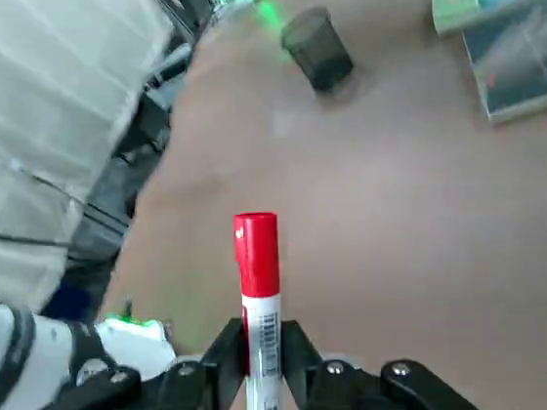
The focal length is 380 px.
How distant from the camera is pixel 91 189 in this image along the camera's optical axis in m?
1.406

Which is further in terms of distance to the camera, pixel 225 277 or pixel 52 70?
pixel 52 70

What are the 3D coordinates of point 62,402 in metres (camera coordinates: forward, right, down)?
(0.104, -0.057, 0.053)

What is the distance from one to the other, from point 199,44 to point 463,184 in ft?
3.049

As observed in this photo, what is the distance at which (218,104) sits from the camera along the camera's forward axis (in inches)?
33.18

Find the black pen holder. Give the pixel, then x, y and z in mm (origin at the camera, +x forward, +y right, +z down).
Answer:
[316, 51], at (586, 68, -241)

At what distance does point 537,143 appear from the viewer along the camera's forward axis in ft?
1.261

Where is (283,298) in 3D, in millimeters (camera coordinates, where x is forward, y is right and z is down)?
(473, 13, 116)

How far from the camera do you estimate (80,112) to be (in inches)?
56.30

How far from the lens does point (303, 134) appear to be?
615 mm

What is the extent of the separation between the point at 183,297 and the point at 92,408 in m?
0.503

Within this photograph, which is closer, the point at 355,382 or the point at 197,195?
the point at 355,382

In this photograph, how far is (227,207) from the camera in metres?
0.634

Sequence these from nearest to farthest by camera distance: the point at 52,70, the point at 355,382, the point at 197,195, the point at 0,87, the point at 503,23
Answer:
the point at 355,382
the point at 503,23
the point at 197,195
the point at 0,87
the point at 52,70

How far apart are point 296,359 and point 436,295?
0.970ft

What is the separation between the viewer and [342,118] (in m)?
0.581

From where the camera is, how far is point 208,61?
3.299ft

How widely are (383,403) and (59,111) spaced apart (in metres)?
1.545
